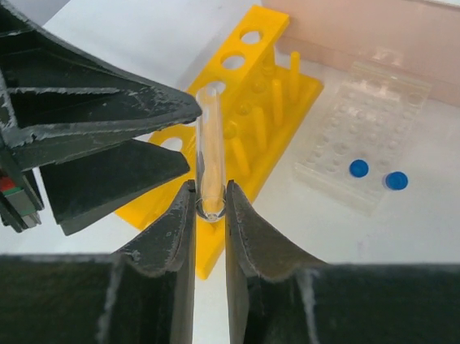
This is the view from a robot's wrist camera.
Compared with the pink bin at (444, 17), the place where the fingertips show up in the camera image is lower.
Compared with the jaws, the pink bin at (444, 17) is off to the right.
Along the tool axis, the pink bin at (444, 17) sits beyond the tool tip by 15.0 centimeters.
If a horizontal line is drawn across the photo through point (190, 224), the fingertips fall above it.
